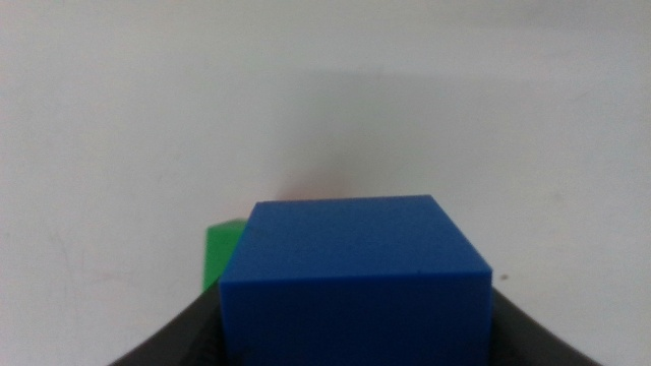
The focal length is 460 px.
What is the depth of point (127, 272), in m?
0.299
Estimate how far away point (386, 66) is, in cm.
29.9
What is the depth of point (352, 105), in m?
0.298
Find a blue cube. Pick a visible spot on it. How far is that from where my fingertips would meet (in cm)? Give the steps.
Where the fingertips would meet: at (347, 309), depth ~ 11.9 cm
Blue cube: at (356, 280), depth ~ 9.1 cm
Forward = object depth - fingertip depth = 9.1 - 11.9 = -2.8 cm
Right of the fingertips ~ 0.0 cm
Down from the fingertips ~ -1.3 cm
Distance = sqrt(forward**2 + right**2 + down**2) = sqrt((-2.8)**2 + 0.0**2 + (-1.3)**2) = 3.1 cm
